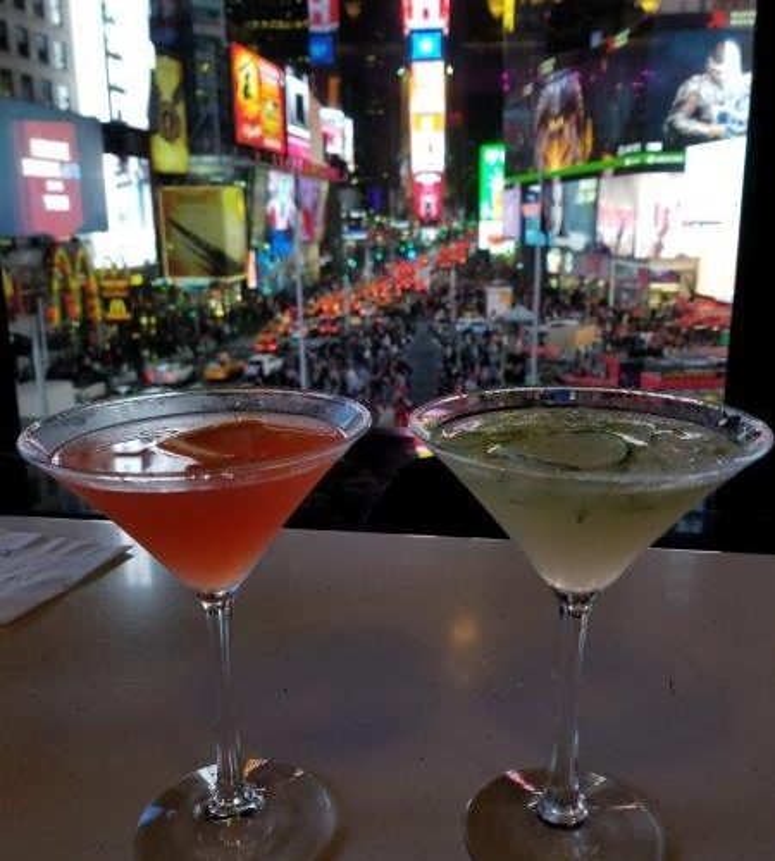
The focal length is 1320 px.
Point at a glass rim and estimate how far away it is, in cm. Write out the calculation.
Pixel: (202, 474)
Opposite edges: (19, 453), (371, 422)
Size in pixels = sqrt((371 - 19)^2 + (453 - 422)^2) = 353 px
Physical size: about 11.3 cm
Depth = focal length * physical size / size in pixels = 1320 * 11.3 / 353 = 42.3 cm
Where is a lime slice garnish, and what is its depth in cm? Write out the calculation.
Pixel: (567, 450)
Opposite edges: (489, 450), (629, 450)
Size in pixels = 629 - 489 = 140 px
Physical size: about 4.4 cm
Depth = focal length * physical size / size in pixels = 1320 * 4.4 / 140 = 41.5 cm
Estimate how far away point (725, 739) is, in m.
0.458
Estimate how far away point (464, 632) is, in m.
0.536
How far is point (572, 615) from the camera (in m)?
0.426
